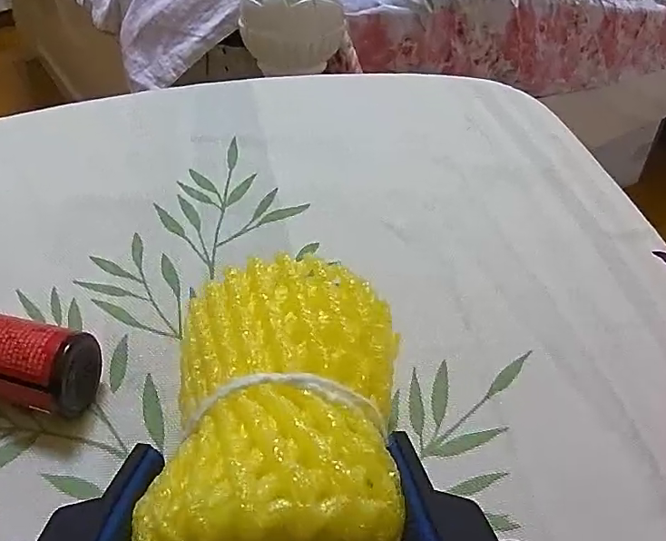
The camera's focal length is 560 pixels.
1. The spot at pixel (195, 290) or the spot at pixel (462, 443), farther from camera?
The more distant is the spot at pixel (195, 290).
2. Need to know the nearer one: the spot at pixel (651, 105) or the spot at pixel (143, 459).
It's the spot at pixel (143, 459).
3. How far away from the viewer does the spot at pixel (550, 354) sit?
Approximately 166mm.
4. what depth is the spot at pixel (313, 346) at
It's about 107mm away.
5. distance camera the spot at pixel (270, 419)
I'd say 93mm.
